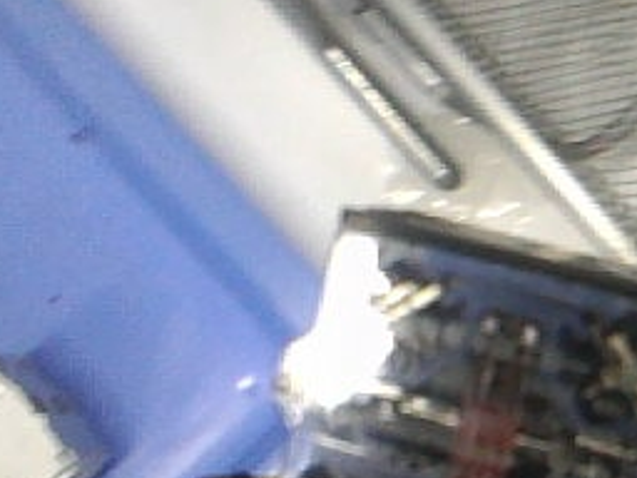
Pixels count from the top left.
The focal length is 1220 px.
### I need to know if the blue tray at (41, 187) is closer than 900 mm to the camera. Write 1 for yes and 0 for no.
1

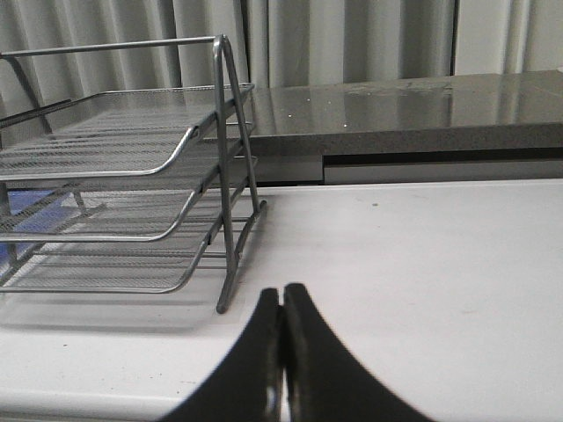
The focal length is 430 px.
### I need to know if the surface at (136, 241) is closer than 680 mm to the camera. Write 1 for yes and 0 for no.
1

